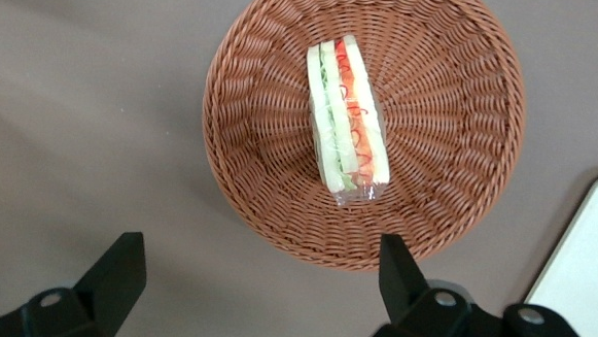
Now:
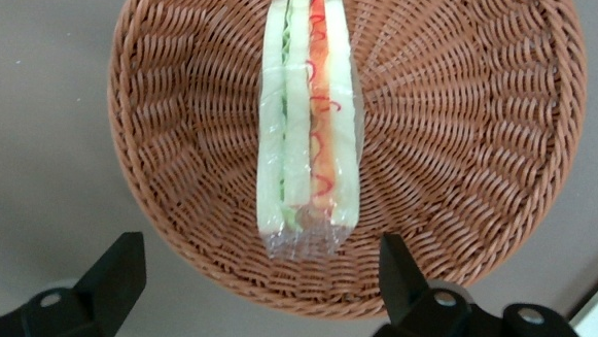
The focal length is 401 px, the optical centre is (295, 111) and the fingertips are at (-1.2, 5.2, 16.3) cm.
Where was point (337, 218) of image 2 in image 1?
[377, 178]
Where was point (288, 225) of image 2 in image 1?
[347, 185]
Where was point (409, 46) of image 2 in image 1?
[403, 69]
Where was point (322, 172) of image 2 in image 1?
[363, 151]
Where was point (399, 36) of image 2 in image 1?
[396, 63]
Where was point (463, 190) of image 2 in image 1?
[455, 166]
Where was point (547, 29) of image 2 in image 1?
[491, 48]
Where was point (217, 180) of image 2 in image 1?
[276, 180]
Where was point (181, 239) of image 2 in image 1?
[260, 222]
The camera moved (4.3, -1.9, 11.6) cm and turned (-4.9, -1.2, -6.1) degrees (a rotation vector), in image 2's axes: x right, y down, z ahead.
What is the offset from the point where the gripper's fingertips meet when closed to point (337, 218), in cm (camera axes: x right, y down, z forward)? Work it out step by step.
Match in image 1: (377, 178)
Lens distortion: small
Corrected for the turn = (377, 178) rotated by (4.9, 1.2, 6.1) degrees = (379, 152)
Parallax in y = 152 - 218 = -66 px
Pixels from centre = 152 - 111 = 41 px
Depth = (focal length * move down - pixels from centre * move ahead) / parallax = (401 * (-1.9) - 41 * 11.6) / (-66) = (-761.9 - 475.6) / (-66) = -1237.5 / (-66) = 18.8 cm
Right of the camera = (x - centre x) * depth / focal length = (337 - 295) * 18.8 / 401 = 2.0 cm
Down from the camera = (y - centre y) * depth / focal length = (218 - 111) * 18.8 / 401 = 5.0 cm
Offset = (right, down, depth) - fingertips = (2.0, 5.0, 18.8) - (-1.2, 5.2, 16.3) = (3.2, -0.2, 2.5) cm
Between the fingers? no
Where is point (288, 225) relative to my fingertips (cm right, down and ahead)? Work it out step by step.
Match in image 1: (347, 185)
Lens distortion: small
Corrected for the turn = (347, 185) rotated by (4.9, 1.2, 6.1) degrees = (349, 156)
Parallax in y = 156 - 225 = -69 px
Pixels from centre = 156 - 111 = 45 px
Depth = (focal length * move down - pixels from centre * move ahead) / parallax = (401 * (-1.9) - 45 * 11.6) / (-69) = (-761.9 - 522) / (-69) = -1283.9 / (-69) = 18.6 cm
Right of the camera = (x - centre x) * depth / focal length = (288 - 295) * 18.6 / 401 = -0.3 cm
Down from the camera = (y - centre y) * depth / focal length = (225 - 111) * 18.6 / 401 = 5.3 cm
Offset = (right, down, depth) - fingertips = (-0.3, 5.3, 18.6) - (-1.2, 5.2, 16.3) = (0.9, 0.1, 2.3) cm
Between the fingers? no
